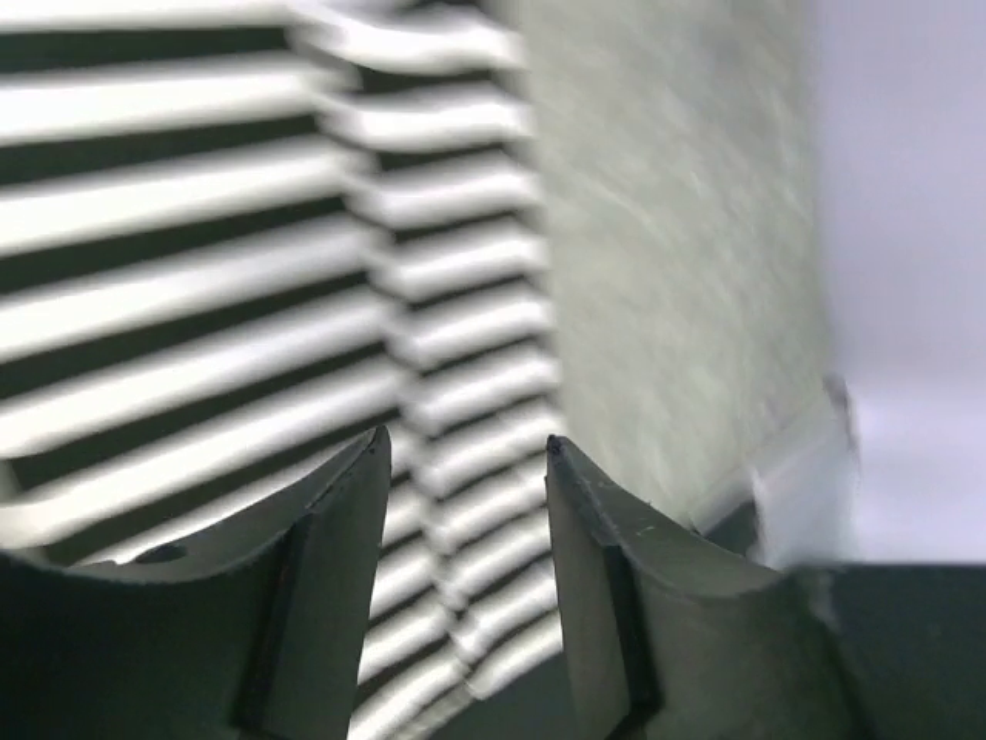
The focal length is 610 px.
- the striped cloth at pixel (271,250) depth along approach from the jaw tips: 0.146 meters
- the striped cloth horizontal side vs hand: left
